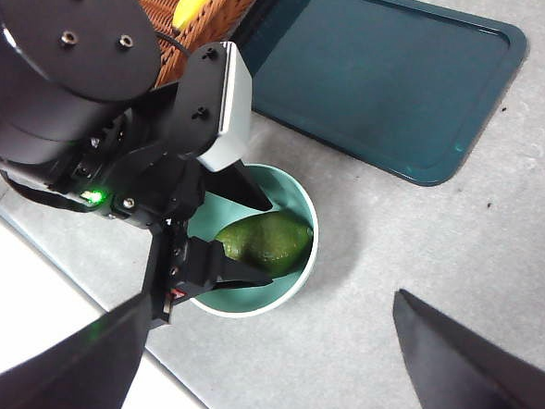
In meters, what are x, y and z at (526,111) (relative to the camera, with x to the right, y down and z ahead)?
(0.205, -0.075, 0.339)

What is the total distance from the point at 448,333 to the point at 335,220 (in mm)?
263

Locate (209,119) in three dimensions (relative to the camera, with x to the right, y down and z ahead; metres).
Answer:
(-0.029, -0.039, 0.192)

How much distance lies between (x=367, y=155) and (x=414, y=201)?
5.5 cm

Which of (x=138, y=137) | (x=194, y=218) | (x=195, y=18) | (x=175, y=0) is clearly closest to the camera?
(x=138, y=137)

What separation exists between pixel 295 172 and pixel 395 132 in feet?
0.307

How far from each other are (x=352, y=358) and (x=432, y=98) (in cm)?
22.7

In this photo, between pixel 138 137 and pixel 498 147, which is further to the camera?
pixel 498 147

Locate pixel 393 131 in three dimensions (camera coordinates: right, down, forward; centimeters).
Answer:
(10.5, -6.3, 36.3)

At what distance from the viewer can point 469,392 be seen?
83 millimetres

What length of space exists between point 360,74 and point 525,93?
0.452 ft

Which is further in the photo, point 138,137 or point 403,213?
point 403,213

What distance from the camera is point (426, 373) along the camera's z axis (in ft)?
0.333

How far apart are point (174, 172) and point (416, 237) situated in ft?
0.649

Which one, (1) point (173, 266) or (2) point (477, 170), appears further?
(2) point (477, 170)

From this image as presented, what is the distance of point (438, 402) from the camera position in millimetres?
96

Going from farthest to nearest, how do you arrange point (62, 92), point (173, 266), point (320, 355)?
point (320, 355) > point (173, 266) > point (62, 92)

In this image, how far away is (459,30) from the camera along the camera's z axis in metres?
0.377

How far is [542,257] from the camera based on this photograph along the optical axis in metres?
0.301

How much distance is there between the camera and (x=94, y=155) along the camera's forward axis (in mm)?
201

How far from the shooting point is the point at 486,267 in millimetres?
309

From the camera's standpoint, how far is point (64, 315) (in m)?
0.403

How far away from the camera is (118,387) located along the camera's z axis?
4.02 inches
